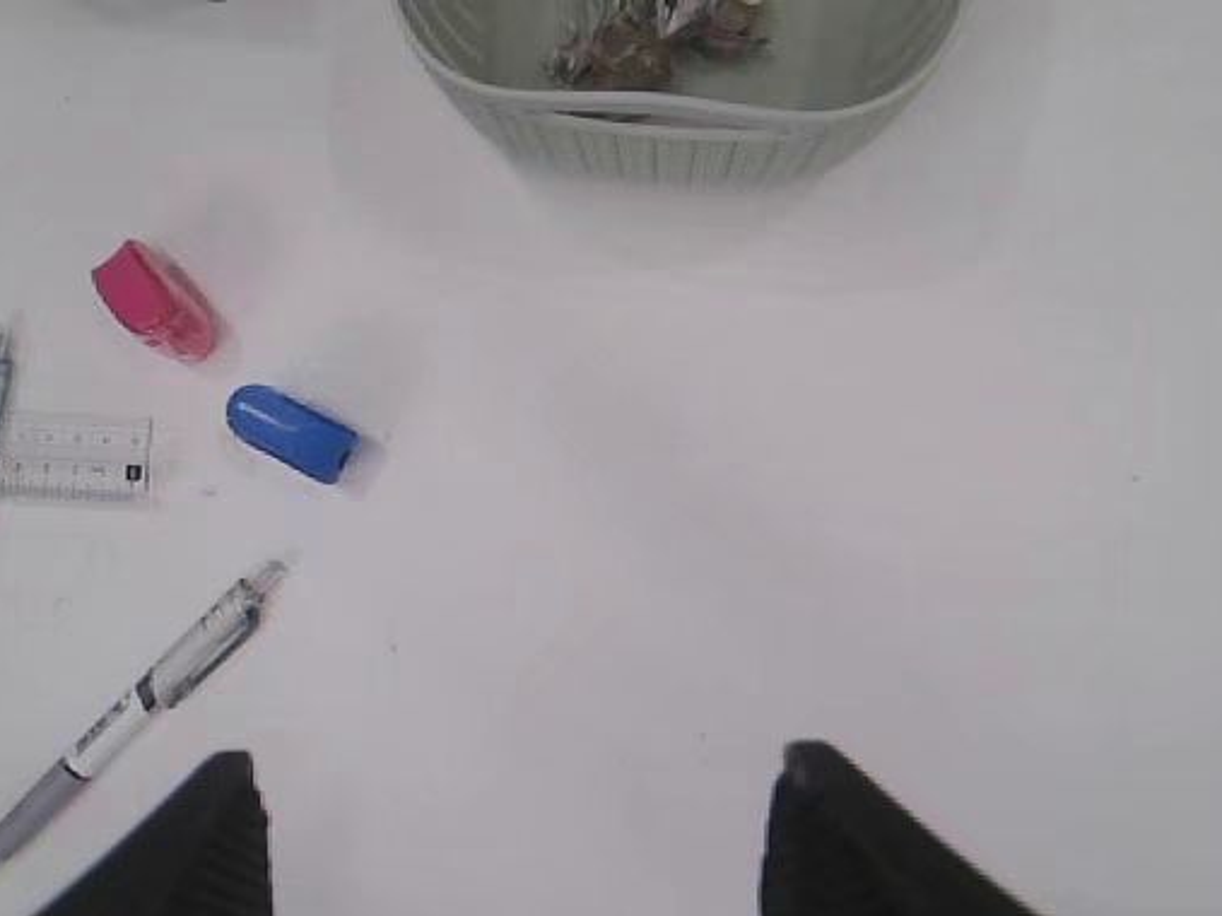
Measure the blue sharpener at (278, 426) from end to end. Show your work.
Real span ~ 4.1 cm
Endpoints: (228, 401), (347, 460)
Span in the image = sqrt((347 - 228)**2 + (460 - 401)**2) = 133 px
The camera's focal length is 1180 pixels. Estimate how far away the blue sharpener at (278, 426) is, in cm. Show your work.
Depth = focal length * real span / span in the image = 1180 * 4.1 / 133 = 36.4 cm
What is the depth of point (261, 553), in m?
0.402
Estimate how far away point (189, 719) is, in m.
0.403
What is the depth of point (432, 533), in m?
0.396
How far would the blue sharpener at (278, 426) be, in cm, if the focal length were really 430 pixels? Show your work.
Depth = focal length * real span / span in the image = 430 * 4.1 / 133 = 13.3 cm
